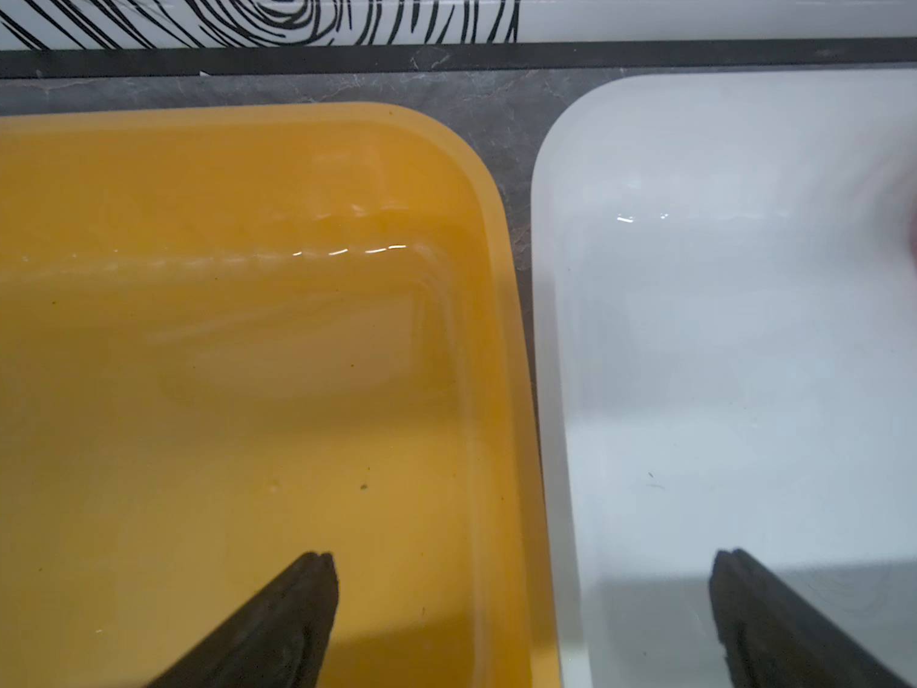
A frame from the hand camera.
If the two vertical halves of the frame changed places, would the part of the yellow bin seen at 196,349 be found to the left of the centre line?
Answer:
no
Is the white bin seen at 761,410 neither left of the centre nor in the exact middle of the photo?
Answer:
yes
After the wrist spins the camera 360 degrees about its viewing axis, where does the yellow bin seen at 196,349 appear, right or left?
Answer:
left
